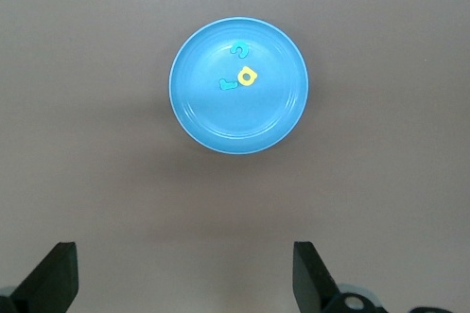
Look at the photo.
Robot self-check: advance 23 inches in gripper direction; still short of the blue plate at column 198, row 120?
No
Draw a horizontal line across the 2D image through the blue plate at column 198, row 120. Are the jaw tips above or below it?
Below
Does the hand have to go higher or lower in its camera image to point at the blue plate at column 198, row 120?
Up
